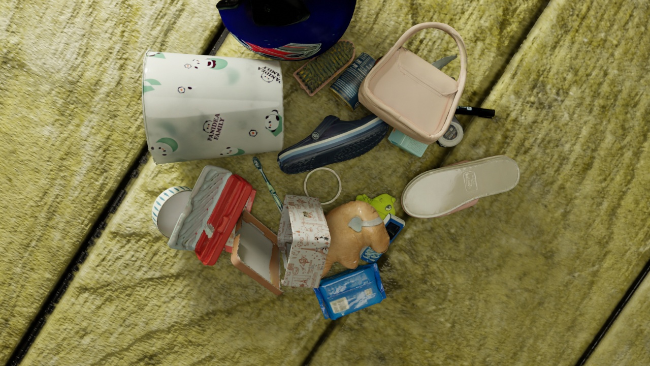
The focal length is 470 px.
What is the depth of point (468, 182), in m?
1.032
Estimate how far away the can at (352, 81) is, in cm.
101.5
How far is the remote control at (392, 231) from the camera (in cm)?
106.2
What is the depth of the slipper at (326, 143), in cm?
101.7
